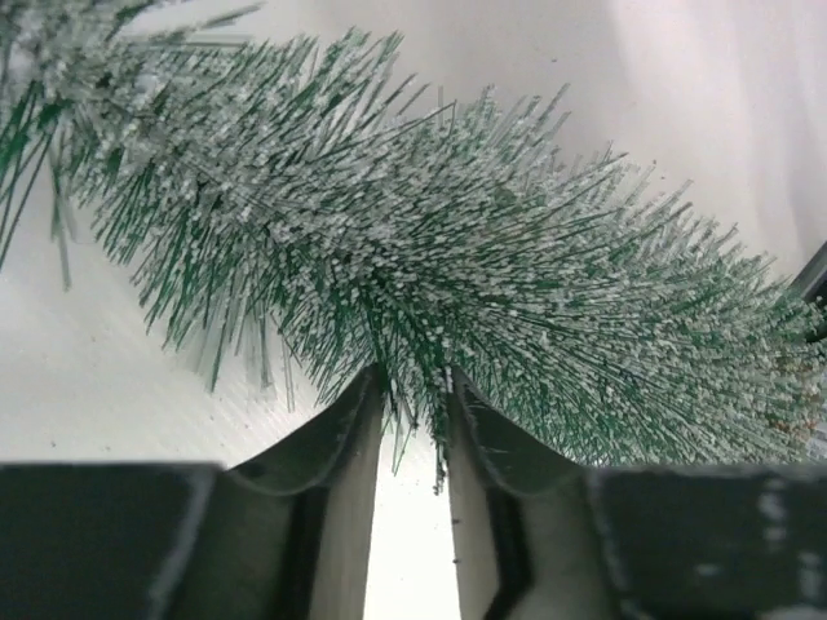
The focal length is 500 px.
How should I move, left or right, to get my gripper in line with the tree? Answer in a sentence.
Answer: Aligning the TCP with the tree requires a shift to the left.
How far back from the lens is the tree? A rough figure will do. Answer in a sentence.
Answer: The distance between the camera and the tree comes out to 7 inches.
